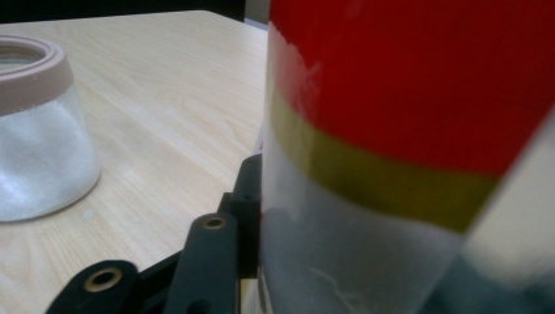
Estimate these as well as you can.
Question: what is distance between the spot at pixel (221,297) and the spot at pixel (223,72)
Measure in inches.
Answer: 15.4 in

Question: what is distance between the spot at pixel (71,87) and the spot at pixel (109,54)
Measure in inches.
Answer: 11.2 in

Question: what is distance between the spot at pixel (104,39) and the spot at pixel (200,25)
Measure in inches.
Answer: 7.6 in

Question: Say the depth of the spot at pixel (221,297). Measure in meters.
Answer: 0.051 m

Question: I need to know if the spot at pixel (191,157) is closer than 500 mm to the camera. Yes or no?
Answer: Yes

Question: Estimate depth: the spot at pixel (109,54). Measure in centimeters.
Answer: 40.9 cm

